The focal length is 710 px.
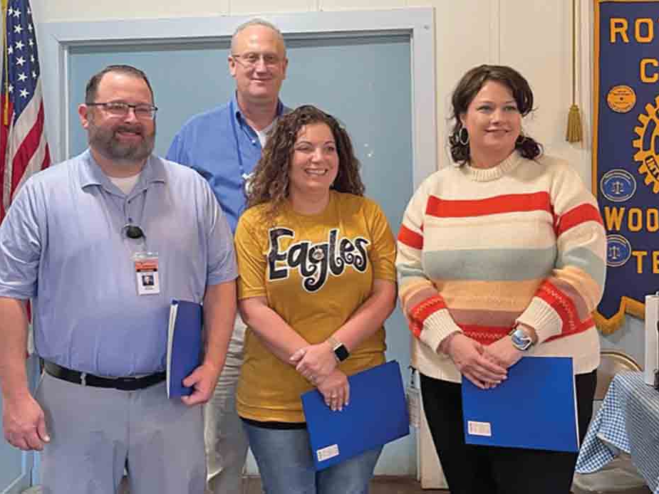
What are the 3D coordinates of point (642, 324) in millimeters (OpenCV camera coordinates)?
(1325, 330, 3032)

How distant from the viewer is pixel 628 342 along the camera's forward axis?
304cm

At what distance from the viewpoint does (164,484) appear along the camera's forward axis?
1.70 m

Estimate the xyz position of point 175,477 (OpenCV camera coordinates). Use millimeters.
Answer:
(-369, 554, 1705)

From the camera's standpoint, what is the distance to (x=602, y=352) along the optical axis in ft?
9.90

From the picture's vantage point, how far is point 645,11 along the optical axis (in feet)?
9.63

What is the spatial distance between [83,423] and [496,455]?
0.97 m

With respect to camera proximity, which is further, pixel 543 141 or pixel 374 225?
pixel 543 141

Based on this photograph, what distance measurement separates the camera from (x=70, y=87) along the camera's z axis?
311 centimetres

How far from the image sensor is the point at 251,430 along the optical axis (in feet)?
5.98

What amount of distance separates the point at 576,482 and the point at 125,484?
1.86 metres

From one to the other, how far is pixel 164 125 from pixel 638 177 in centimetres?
204

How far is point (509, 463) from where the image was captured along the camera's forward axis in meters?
1.69

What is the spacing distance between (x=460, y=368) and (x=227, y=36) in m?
1.93

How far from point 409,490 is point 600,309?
112 cm

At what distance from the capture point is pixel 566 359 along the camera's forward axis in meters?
1.63

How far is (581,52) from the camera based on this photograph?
9.67ft

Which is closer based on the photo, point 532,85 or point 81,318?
point 81,318

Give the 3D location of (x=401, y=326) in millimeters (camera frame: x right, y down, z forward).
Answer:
(320, 353, 3176)

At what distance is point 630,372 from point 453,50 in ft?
4.74
